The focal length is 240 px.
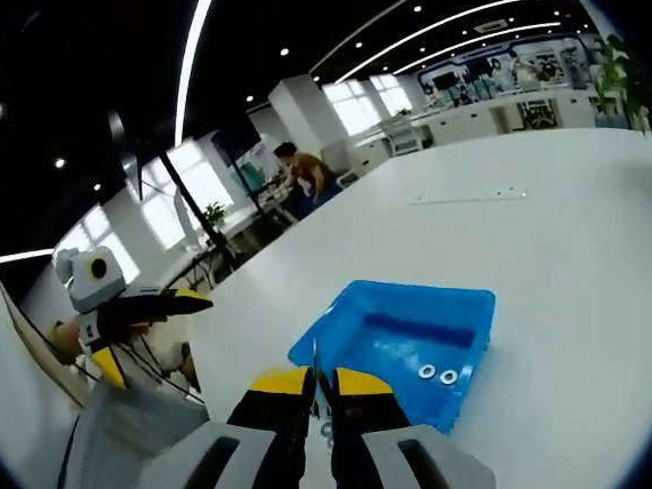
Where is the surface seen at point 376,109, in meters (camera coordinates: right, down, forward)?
(1.258, -3.355, 5.215)

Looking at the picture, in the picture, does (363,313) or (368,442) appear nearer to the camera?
(368,442)

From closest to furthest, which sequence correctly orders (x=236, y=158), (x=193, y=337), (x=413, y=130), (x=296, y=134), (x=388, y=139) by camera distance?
1. (x=193, y=337)
2. (x=236, y=158)
3. (x=413, y=130)
4. (x=388, y=139)
5. (x=296, y=134)

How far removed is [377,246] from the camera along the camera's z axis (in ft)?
1.46

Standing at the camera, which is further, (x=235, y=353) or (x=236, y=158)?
(x=236, y=158)

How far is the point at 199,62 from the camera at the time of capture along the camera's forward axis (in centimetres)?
191.7

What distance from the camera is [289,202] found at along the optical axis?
2.35 meters

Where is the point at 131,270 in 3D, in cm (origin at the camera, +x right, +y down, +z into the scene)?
(-322.0, 40.6, 303.9)

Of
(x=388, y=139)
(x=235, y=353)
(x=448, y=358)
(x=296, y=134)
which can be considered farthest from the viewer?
(x=296, y=134)

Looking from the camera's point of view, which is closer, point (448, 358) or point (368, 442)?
point (368, 442)

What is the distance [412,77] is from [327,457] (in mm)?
7527

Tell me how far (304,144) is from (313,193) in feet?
6.65

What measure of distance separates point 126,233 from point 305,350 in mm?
4275

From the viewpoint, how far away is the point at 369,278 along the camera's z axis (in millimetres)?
369

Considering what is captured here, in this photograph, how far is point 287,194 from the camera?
2.23 metres

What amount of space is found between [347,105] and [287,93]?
1.95 metres

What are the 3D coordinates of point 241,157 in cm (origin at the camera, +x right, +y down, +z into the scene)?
(-68.0, -71.3, 178.1)

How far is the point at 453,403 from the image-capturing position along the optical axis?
108 millimetres

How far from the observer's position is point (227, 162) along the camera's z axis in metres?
1.93

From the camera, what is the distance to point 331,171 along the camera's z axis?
2.20m

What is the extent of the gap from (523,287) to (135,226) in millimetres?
4424

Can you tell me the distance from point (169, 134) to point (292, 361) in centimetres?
424.0

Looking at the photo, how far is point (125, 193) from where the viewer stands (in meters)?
2.91
